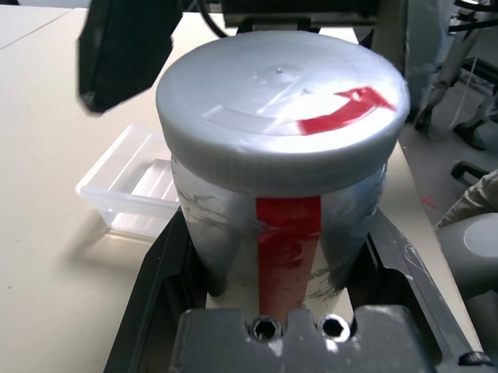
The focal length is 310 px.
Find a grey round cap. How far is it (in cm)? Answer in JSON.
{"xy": [270, 113], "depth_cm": 5.9}
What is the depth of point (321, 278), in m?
0.08
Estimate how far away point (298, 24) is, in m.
0.14
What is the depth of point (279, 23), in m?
0.14
